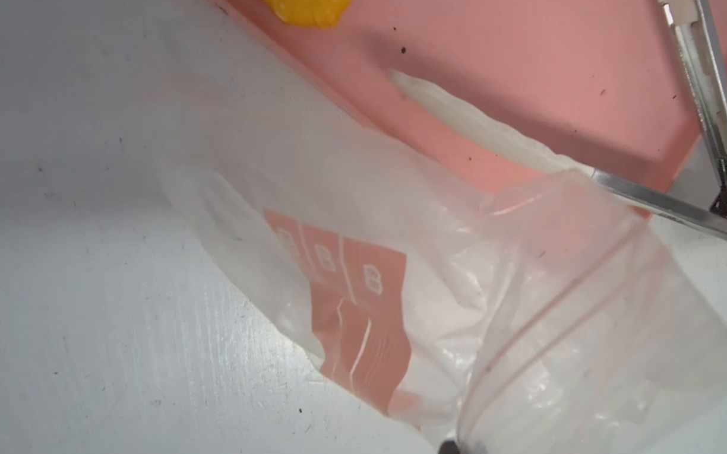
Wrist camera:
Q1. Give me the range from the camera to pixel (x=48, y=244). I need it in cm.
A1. 14.7

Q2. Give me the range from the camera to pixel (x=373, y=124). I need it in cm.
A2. 15.1

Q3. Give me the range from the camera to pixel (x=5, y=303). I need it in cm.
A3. 14.9

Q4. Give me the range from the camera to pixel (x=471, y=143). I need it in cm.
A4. 16.6

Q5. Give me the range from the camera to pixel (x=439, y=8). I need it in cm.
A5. 15.0

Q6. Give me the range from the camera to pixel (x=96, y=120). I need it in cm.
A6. 14.1

